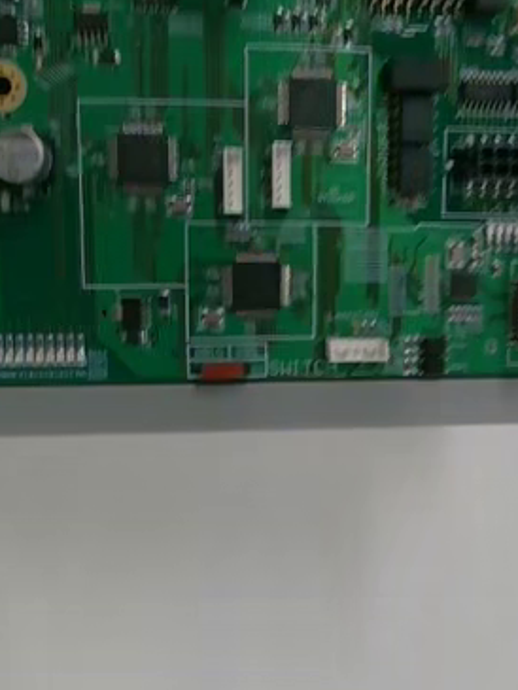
true distance pixel (38, 552) to pixel (80, 564) ... 0.013 metres
range to pixel (63, 65) ... 0.147 metres
estimated 3D distance, pixel (104, 617) to pixel (63, 65) ... 0.159 metres
depth offset pixel (38, 552) relative to pixel (199, 388) ... 0.066 metres
pixel (80, 564) z-depth ... 0.224 metres
pixel (244, 494) depth from viewpoint ... 0.226 metres
